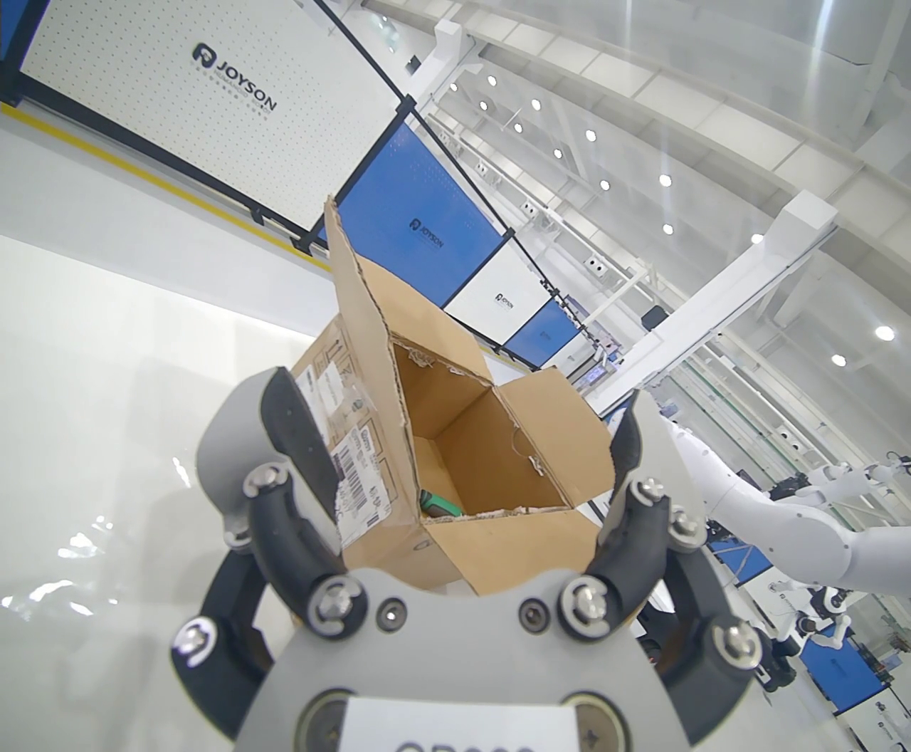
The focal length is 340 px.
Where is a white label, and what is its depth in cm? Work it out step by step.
Location: (361, 502)
Edge pixels: (345, 436), (367, 529)
Size in the image = √((367 - 345)² + (529 - 436)²) = 96 px
Actual size ≈ 7.5 cm
Distance from the camera = focal length · actual size / size in the image = 340 · 7.5 / 96 = 26.6 cm
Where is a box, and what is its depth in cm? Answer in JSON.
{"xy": [495, 437], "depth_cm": 54.8}
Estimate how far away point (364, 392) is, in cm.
28.2
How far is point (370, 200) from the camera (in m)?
2.30
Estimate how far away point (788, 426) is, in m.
6.27
